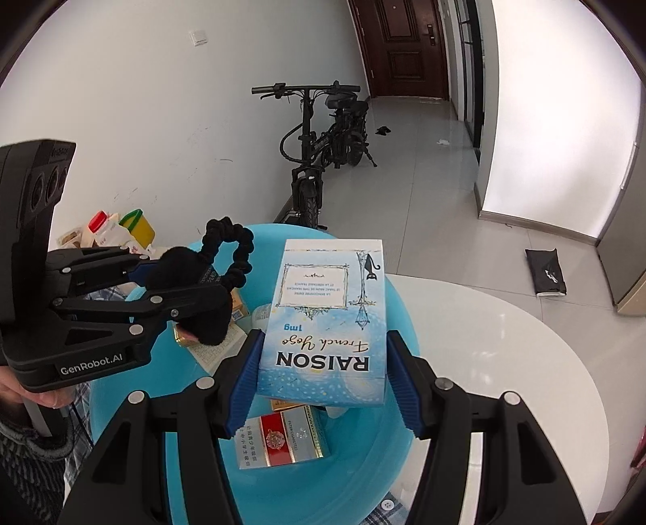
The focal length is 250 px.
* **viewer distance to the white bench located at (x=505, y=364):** 0.208 m.
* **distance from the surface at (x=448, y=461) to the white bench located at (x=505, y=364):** 0.247 m.
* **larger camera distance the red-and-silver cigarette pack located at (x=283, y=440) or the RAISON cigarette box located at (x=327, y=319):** The red-and-silver cigarette pack.
